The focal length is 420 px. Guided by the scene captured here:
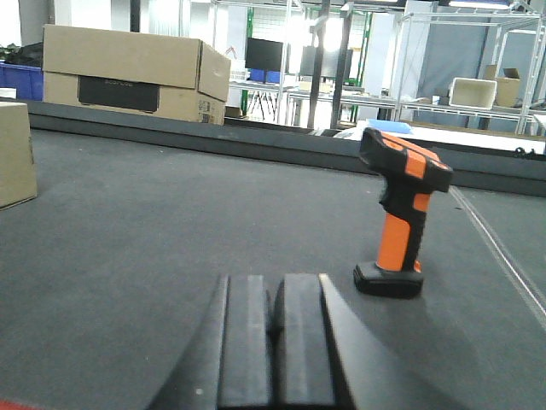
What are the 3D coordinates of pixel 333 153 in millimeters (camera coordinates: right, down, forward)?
(161, -99, 1074)

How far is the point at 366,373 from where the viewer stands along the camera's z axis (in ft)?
0.25

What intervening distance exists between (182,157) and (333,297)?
990 mm

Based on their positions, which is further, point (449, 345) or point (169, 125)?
point (169, 125)

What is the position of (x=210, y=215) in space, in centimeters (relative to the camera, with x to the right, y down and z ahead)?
(-9.7, 3.8, 68.6)

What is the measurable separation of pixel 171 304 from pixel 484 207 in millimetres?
683

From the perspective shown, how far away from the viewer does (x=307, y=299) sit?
0.10 meters

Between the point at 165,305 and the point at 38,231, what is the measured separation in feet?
0.85

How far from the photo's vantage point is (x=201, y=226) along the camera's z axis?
2.097 ft

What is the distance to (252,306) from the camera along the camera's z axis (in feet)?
0.32

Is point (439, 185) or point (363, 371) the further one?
point (439, 185)

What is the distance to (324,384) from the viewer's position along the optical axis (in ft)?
0.24

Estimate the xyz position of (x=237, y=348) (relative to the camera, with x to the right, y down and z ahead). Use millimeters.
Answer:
(-7, 32, 86)

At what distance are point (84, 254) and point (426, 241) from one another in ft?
1.60

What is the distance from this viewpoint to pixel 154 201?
28.75 inches

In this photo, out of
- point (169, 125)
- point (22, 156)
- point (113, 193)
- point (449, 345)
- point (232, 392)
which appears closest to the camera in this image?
point (232, 392)

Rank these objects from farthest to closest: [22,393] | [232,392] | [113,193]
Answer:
[113,193] > [22,393] > [232,392]

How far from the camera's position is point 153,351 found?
0.36 m

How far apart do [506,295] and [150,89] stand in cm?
98.4

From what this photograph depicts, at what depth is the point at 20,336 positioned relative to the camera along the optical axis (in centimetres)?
36.5

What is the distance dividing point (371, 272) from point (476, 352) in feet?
0.43

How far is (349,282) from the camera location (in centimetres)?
50.7

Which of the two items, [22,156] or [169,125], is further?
[169,125]
